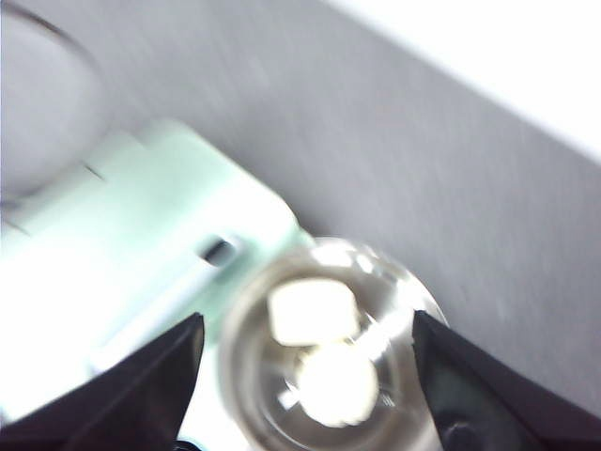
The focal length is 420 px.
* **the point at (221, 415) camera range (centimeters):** 32.1
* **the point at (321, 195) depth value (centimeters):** 49.1
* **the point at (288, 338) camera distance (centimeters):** 29.9
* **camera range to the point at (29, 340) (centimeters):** 29.9
